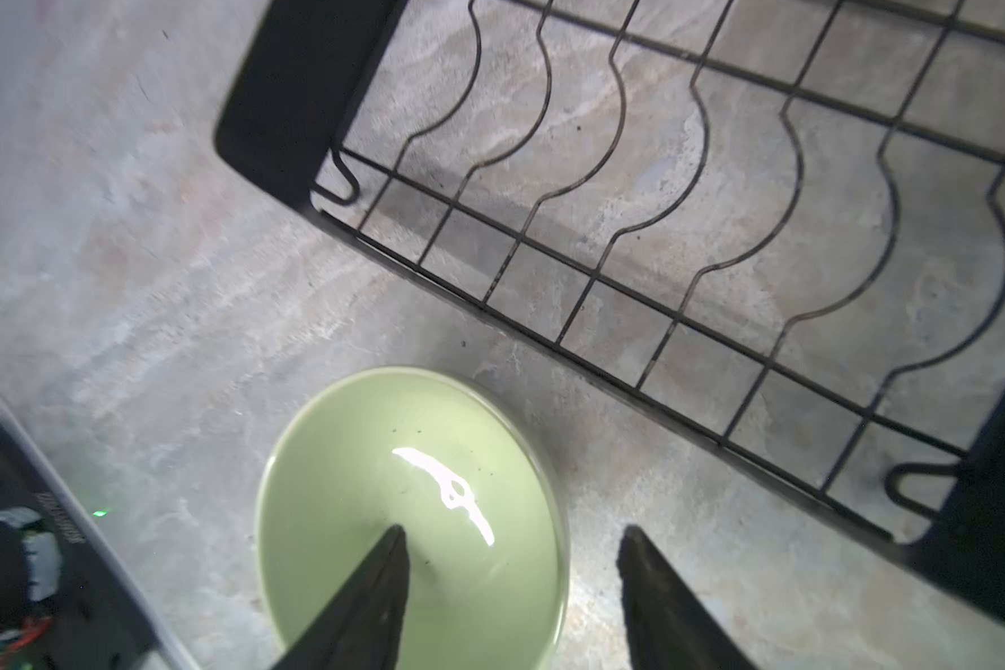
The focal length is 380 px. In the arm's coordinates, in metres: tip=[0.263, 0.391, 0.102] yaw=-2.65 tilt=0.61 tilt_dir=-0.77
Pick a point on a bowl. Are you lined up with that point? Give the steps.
Bowl: pixel (374, 480)
Where the gripper would land if lowered straight down: (558, 467)
Offset right in the image ≈ -0.077 m
Offset up in the image ≈ -0.003 m
Image right, in the arm's axes = (cos(yaw), sin(yaw)) = (cos(-2.65), sin(-2.65)) = (-0.882, -0.472)
Image up, in the arm's axes = (-sin(yaw), cos(yaw)) = (0.472, -0.882)
Move = offset right * image right + offset up * image up = -0.077 * (-0.882, -0.472) + (-0.003) * (0.472, -0.882) = (0.066, 0.039) m
Goal = tip + move = (0.263, 0.391) + (0.066, 0.039) = (0.329, 0.430) m
Length of the move = sqrt(0.066^2 + 0.039^2) = 0.077 m
Lined up (within 0.02 m)? 0.077 >= 0.02, so no
